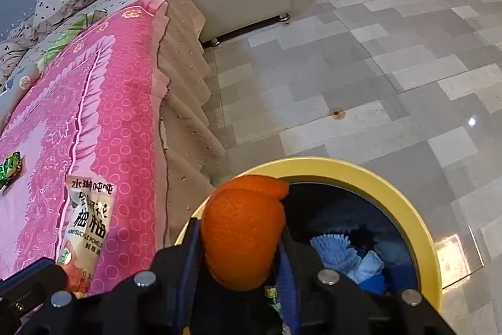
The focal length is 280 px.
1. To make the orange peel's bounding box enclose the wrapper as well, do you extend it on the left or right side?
left
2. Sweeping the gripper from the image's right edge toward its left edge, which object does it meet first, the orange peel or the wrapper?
the orange peel
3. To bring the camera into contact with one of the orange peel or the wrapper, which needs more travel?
the wrapper
